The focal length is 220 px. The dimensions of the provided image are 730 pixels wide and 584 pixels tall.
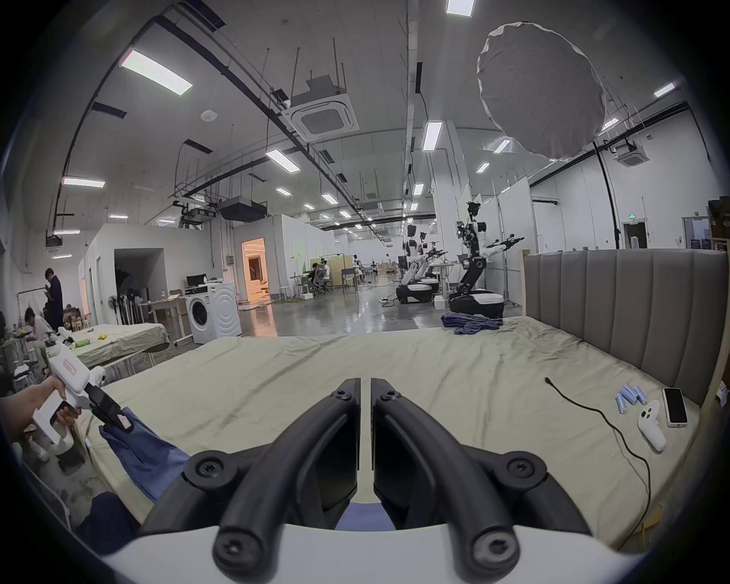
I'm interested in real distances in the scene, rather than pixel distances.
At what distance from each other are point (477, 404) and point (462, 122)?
814.5cm

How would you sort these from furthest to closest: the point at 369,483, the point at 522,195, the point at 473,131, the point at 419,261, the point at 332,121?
1. the point at 473,131
2. the point at 419,261
3. the point at 332,121
4. the point at 522,195
5. the point at 369,483

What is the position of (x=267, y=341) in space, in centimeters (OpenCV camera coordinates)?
(-55.9, 28.2, 114.4)

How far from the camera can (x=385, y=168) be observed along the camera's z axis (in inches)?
303.37

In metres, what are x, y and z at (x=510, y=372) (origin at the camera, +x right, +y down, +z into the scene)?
(0.441, 0.241, 0.532)

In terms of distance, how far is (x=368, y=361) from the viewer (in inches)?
31.37

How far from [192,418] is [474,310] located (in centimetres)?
270.6

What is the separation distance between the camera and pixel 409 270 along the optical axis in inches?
170.80

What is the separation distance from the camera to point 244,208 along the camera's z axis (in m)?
6.27

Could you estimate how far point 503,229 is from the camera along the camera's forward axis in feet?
9.74

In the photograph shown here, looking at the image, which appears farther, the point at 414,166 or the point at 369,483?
the point at 414,166

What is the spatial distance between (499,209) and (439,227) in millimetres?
3267

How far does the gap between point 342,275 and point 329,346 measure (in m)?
6.58

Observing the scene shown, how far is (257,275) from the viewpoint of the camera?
25.557 ft

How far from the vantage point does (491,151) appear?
614.5 cm

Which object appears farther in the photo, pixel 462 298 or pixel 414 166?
pixel 414 166

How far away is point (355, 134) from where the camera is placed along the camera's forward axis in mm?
5857

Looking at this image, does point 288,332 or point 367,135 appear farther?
point 367,135

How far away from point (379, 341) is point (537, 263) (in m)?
0.90

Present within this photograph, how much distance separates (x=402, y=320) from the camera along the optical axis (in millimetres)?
3224

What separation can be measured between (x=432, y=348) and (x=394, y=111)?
6.74 m

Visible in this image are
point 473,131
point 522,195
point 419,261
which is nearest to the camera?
point 522,195

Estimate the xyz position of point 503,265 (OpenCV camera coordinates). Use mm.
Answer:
(2376, -467, 3192)
